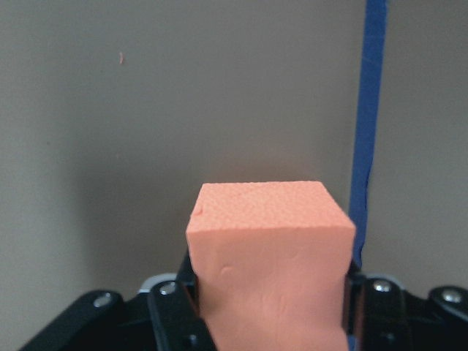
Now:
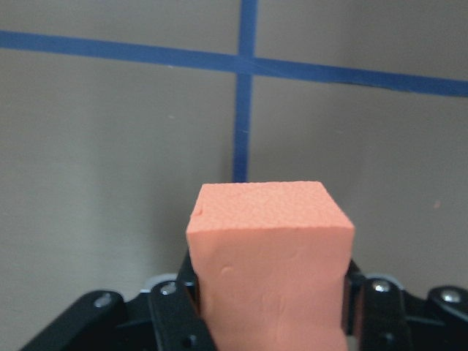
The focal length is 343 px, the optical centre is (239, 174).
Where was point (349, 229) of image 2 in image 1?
moved
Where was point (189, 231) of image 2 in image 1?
moved
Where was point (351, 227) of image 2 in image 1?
moved
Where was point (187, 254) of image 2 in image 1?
on the gripper
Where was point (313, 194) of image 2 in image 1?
moved
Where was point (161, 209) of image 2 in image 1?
out of view
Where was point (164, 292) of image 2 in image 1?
on the gripper
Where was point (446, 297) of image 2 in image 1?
on the gripper
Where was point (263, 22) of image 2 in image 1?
out of view
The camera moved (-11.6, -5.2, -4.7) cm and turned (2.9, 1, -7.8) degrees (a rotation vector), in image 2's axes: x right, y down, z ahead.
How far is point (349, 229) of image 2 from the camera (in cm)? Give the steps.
Same point in image 1: it moved, so can't triangulate
Depth by eye ≈ 12.0 cm
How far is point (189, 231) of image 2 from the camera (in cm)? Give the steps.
Same point in image 1: it moved, so can't triangulate
Depth by eye ≈ 12.1 cm
